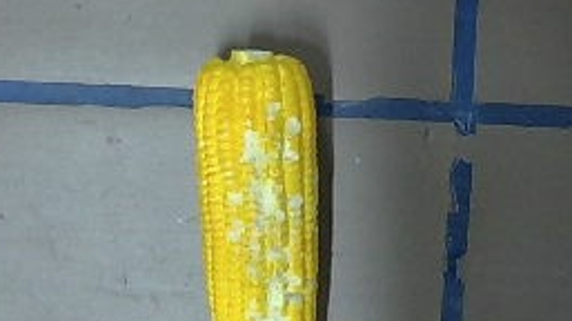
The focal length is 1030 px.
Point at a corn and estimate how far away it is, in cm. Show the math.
Position in the image: (254, 119)
Edges: (203, 258), (317, 253)
Size in the image = sqrt((317 - 203)^2 + (258 - 253)^2) = 114 px
True size ≈ 4.8 cm
Distance from the camera = focal length * true size / size in the image = 1030 * 4.8 / 114 = 43.4 cm
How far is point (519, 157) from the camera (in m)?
0.465
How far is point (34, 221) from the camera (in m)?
0.469
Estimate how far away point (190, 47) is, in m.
0.458
